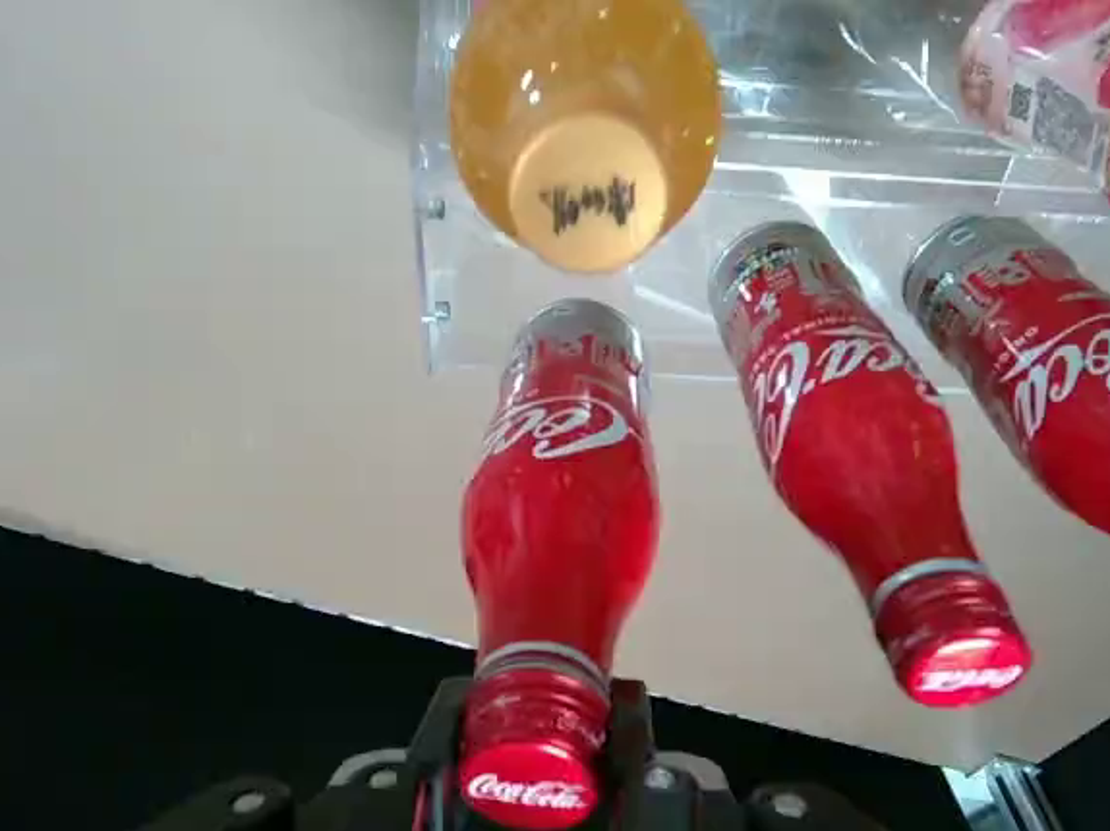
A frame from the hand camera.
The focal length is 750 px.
**Question:** If I flick the cola bottle at x=1087, y=391 sideways toward whichever left-or-right border of the image is farthest, does it go right or left?
[A] left
[B] right
**Answer:** A

**Question:** If the photo is trimmed a little at a time from the bottom, which of the cola bottle at x=1087, y=391 or the red cap at x=958, y=652 gets cut off first?
[A] the cola bottle
[B] the red cap
**Answer:** B

**Question:** Which direction of camera yaw, left or right, would take the cola bottle at x=1087, y=391 farther from the middle of the image?
[A] left
[B] right
**Answer:** A

**Question:** The red cap at x=958, y=652 would fall on which page of a book spread, left or right, if the image is printed mirrored?
[A] left
[B] right
**Answer:** A

